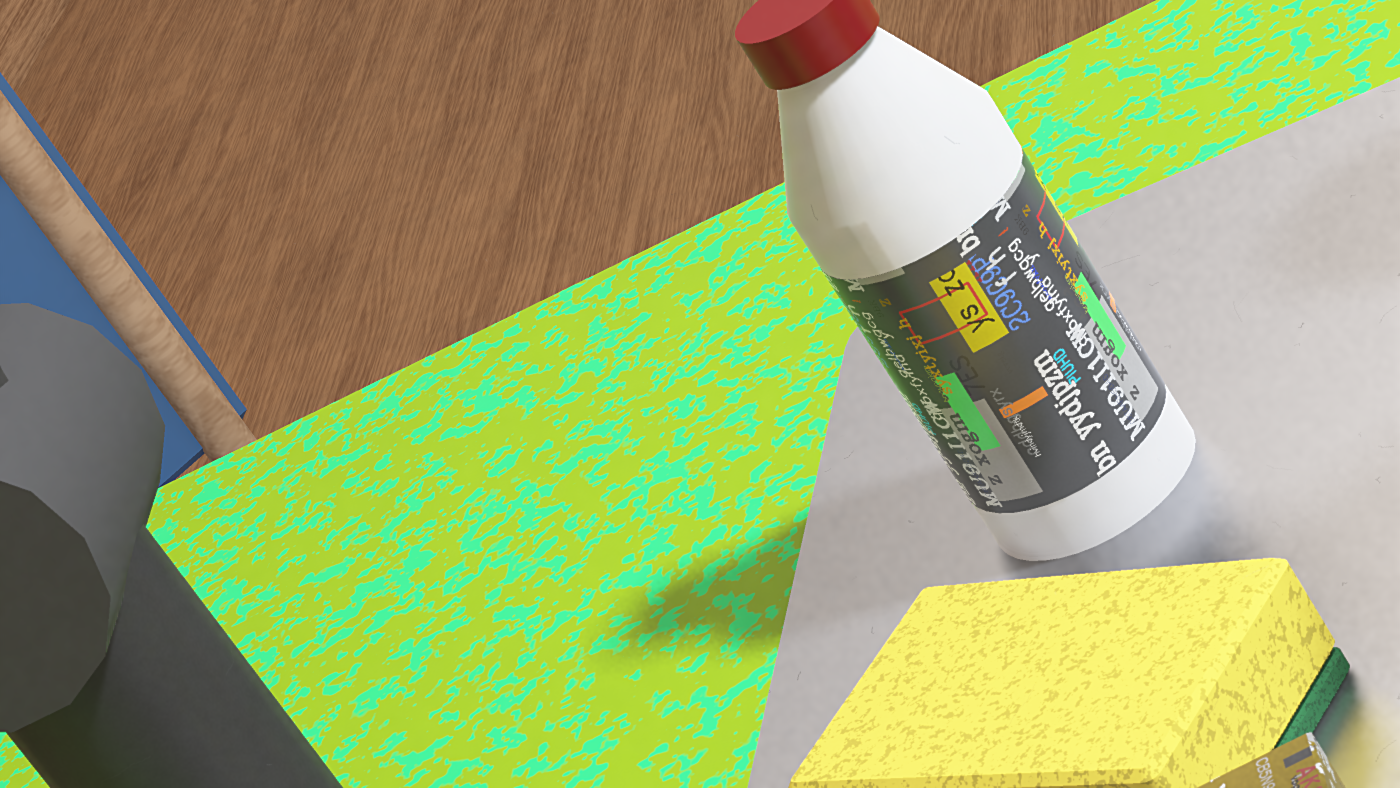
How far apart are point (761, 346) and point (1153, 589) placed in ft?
0.98

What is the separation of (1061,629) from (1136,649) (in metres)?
0.03

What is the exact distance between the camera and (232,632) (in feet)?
3.76

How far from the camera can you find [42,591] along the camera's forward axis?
0.78m

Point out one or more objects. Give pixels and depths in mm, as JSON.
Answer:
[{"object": "bottle", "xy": [966, 281], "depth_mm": 887}]

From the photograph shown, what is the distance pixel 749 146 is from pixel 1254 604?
2967 mm

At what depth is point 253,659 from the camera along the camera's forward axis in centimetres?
112.3

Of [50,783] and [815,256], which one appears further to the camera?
[815,256]

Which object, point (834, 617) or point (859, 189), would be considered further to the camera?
point (834, 617)

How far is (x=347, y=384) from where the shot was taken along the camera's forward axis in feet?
12.53

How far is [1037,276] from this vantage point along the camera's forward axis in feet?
2.93

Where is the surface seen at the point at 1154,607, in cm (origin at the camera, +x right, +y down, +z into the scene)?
(9.4, 4.4, 82.0)

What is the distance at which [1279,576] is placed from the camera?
80.7 cm

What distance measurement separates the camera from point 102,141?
16.090 feet

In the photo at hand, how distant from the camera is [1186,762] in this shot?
779mm

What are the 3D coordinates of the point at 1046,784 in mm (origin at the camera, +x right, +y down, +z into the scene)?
(69, 78, 791)

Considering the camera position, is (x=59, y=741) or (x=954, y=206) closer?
(x=59, y=741)

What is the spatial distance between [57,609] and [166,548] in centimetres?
44.1
